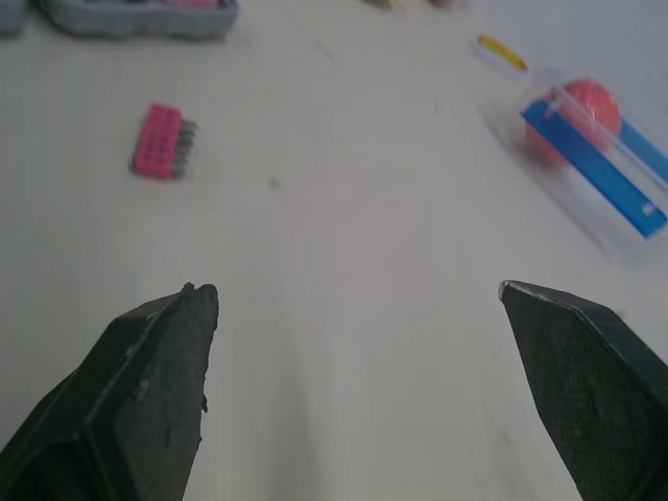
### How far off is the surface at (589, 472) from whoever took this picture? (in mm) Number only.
69

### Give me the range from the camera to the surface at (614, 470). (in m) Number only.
0.063

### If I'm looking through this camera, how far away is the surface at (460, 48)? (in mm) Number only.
465

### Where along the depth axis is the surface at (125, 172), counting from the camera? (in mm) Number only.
171

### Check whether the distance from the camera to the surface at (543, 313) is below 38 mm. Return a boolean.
false

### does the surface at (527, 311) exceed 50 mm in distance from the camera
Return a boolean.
true

